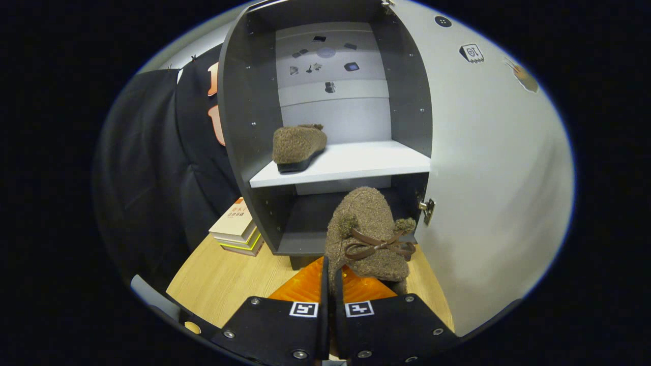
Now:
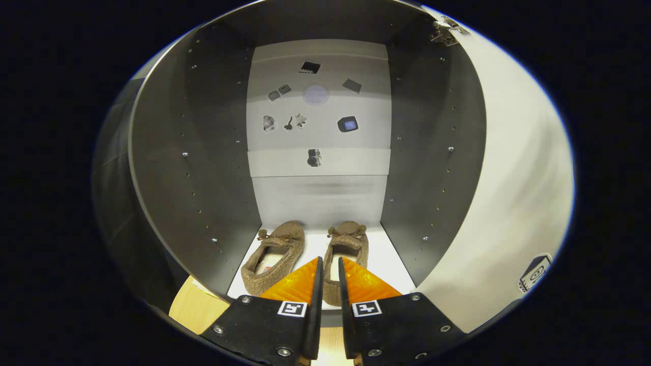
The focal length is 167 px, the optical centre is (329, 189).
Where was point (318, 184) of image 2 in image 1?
[336, 105]
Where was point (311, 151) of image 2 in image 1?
[327, 83]
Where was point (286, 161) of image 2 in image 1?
[309, 91]
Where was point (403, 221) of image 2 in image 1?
[405, 118]
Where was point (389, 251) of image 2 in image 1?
[402, 147]
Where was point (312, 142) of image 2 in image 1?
[327, 78]
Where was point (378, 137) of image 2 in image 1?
[375, 73]
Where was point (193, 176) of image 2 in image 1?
[251, 80]
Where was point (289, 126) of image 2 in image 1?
[309, 70]
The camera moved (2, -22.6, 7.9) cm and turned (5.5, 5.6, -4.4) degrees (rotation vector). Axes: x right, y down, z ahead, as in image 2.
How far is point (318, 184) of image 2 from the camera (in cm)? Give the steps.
Match in image 1: (336, 105)
Lens distortion: too large to triangulate
Estimated depth ≈ 38.9 cm
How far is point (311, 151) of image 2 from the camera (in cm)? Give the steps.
Match in image 1: (327, 83)
Lens distortion: too large to triangulate
Estimated depth ≈ 35.9 cm
